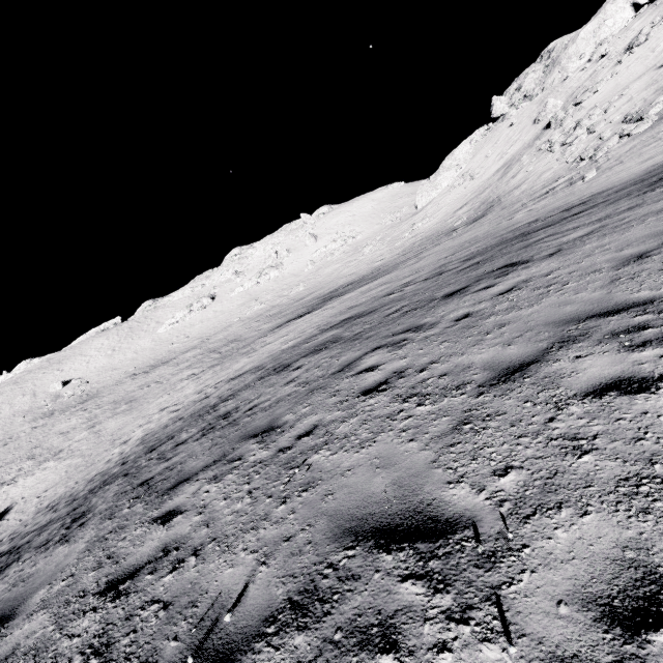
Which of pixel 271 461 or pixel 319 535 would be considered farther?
pixel 271 461

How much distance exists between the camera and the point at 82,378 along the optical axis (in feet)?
188

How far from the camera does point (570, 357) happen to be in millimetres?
3811

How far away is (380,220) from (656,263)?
5994 centimetres

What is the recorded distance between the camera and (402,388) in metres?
5.12

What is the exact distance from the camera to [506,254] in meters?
11.8

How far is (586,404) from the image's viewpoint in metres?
3.02

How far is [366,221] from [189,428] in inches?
2380

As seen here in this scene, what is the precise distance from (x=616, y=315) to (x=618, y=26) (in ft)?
186

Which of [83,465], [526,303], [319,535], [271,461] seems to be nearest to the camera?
[319,535]

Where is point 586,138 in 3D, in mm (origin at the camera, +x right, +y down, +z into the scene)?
(22038, -16674, 28609)

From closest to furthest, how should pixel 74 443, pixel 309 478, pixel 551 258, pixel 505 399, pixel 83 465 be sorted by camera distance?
pixel 505 399, pixel 309 478, pixel 551 258, pixel 83 465, pixel 74 443

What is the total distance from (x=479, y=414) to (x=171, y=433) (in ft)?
39.3

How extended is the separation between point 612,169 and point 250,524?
91.9 feet

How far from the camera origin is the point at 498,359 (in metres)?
4.54

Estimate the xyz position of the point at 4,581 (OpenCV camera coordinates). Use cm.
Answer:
(-650, 498, 660)

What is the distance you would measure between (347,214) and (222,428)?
69.0m

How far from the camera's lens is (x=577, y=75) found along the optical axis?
129 ft

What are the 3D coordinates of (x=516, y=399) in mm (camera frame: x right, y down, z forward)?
(1971, 723, 3533)

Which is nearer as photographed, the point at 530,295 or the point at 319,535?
the point at 319,535

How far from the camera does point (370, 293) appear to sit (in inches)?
769

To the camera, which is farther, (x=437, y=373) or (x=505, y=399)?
(x=437, y=373)

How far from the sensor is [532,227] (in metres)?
15.1
